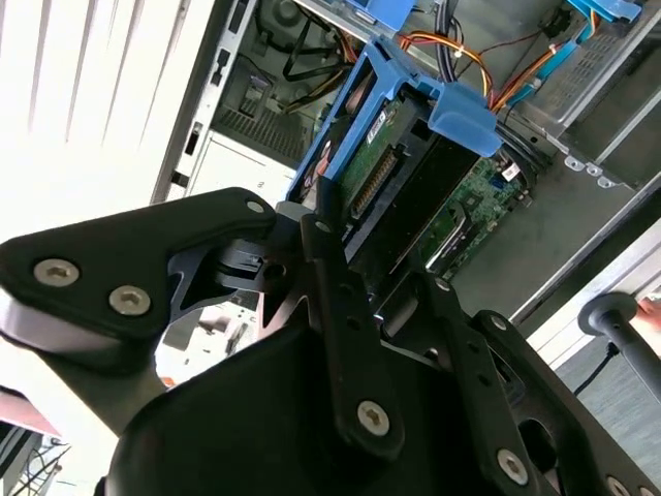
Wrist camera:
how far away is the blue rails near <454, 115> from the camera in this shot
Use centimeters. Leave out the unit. 11.2
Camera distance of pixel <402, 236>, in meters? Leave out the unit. 0.134
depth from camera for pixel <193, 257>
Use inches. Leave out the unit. 3.7
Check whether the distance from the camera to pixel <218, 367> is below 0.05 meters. No.
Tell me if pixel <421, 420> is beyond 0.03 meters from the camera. Yes.
